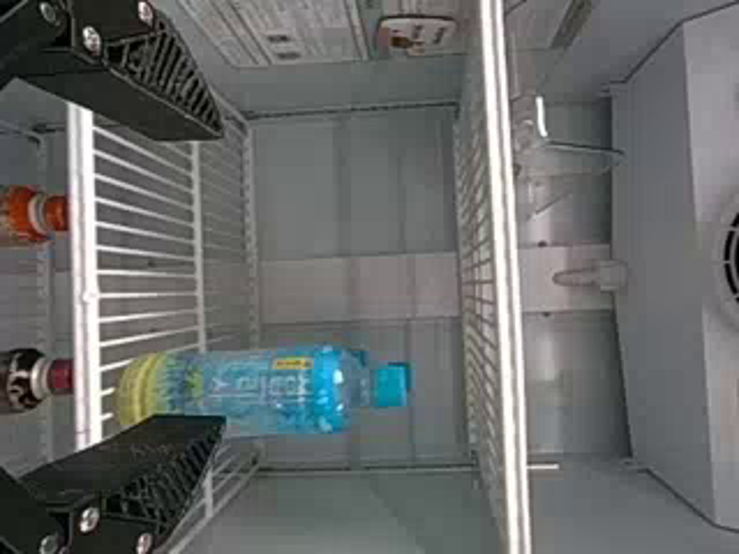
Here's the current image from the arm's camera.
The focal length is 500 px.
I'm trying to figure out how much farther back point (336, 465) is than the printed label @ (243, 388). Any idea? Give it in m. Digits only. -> 0.315
